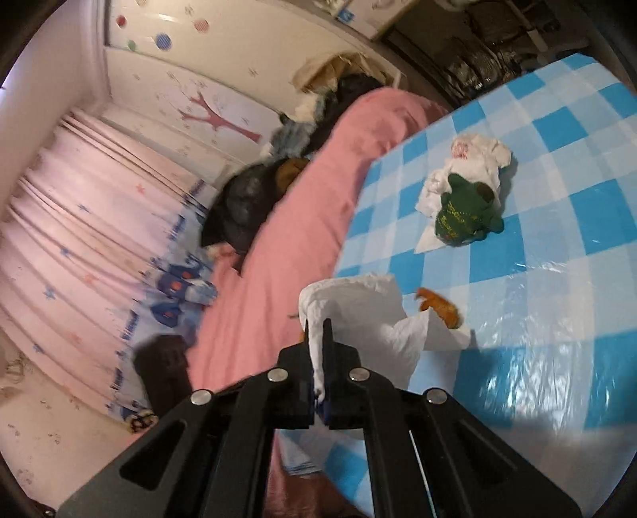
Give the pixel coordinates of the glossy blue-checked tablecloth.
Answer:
(557, 279)

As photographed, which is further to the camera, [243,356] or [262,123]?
[262,123]

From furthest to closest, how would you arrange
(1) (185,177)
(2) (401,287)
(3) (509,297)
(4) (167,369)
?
1. (1) (185,177)
2. (2) (401,287)
3. (4) (167,369)
4. (3) (509,297)

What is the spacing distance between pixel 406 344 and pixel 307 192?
51.3cm

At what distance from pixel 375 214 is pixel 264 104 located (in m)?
1.25

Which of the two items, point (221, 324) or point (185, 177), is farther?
point (185, 177)

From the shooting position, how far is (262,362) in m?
0.40

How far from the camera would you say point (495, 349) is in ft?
0.45

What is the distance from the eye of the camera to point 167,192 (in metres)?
1.32

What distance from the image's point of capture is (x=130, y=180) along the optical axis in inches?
46.51

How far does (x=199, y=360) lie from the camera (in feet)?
3.24

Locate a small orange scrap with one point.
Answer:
(440, 306)

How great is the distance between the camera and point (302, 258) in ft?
1.53

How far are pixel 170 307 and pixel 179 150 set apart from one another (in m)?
1.19

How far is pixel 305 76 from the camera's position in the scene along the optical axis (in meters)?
0.81

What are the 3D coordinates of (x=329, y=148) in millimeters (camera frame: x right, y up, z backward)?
(31, 330, -621)

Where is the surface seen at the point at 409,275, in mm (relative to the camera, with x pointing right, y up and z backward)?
(100, -9, -257)

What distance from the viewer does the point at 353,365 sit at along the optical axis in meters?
0.09

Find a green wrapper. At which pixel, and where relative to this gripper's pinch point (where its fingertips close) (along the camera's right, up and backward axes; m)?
(462, 212), offset (0.125, 0.085, -0.055)

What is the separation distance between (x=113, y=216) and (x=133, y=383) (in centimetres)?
103.9
